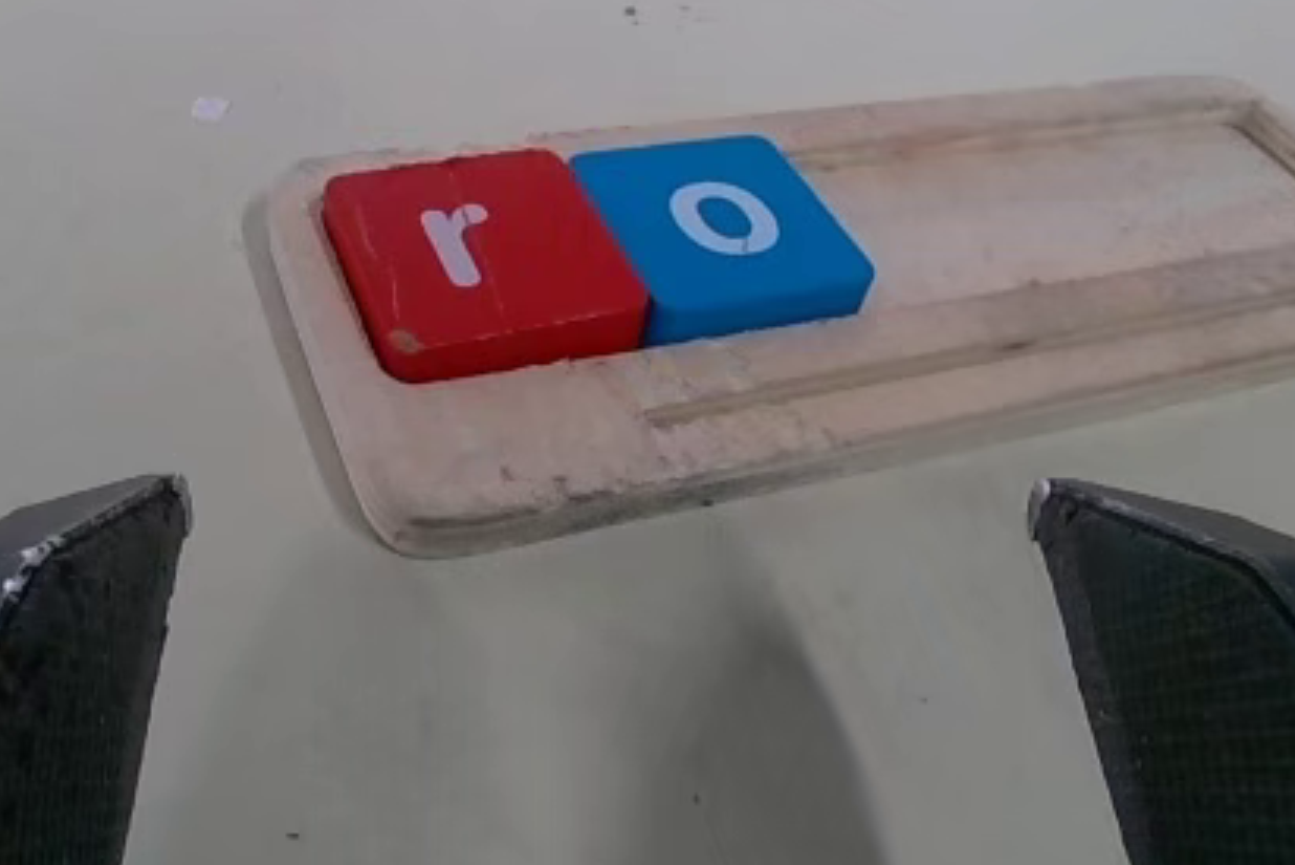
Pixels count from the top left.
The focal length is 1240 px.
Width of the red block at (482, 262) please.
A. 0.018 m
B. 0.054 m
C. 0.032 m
C. 0.032 m
